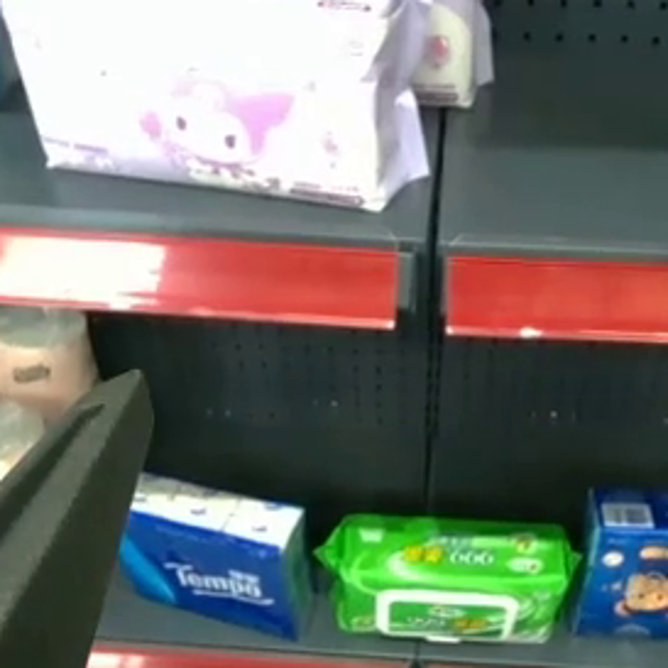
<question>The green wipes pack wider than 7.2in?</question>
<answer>No</answer>
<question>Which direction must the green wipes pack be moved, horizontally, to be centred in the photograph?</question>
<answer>left</answer>
